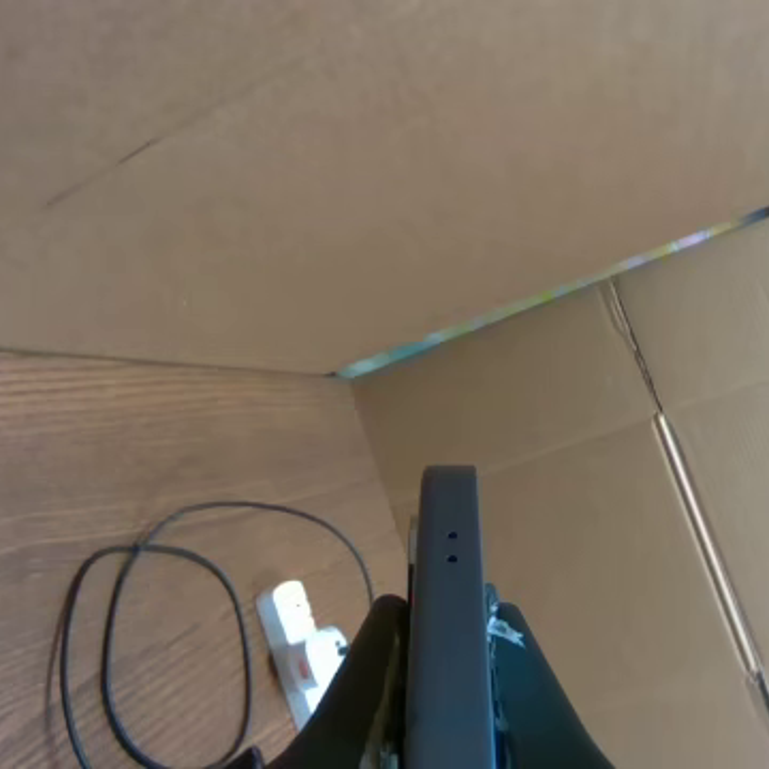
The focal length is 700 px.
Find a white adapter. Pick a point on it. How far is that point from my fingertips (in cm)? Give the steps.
Where the fingertips would meet: at (452, 631), depth ≈ 9.5 cm
White adapter: at (308, 650), depth ≈ 69.2 cm
Ahead = object depth − fingertip depth = 69.2 − 9.5 = 59.7 cm
Right of the fingertips ≈ -14.9 cm
Down from the fingertips ≈ 23.1 cm
Distance = √(ahead² + right² + down²) = √(59.7² + (-14.9)² + 23.1²) = 65.7 cm
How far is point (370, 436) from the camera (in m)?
1.13
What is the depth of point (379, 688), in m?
0.07
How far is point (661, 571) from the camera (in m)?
0.99
